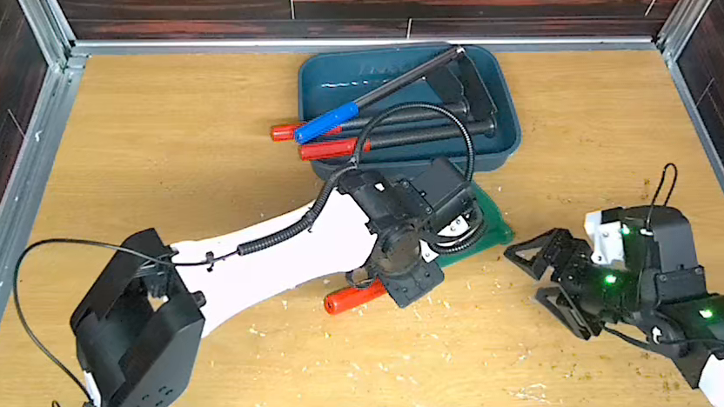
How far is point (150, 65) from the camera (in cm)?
122.5
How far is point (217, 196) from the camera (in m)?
1.019
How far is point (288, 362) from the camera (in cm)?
86.2
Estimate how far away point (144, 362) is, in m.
0.455
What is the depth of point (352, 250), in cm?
58.2
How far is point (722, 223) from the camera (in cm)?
100.0
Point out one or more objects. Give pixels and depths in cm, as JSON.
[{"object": "chrome hoe blue grip", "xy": [331, 121], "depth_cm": 97.8}]
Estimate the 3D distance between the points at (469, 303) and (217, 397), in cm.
37.2
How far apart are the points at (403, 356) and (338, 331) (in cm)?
9.3
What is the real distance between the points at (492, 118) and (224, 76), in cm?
49.5
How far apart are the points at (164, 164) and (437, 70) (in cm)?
48.8
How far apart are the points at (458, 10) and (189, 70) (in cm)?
53.0
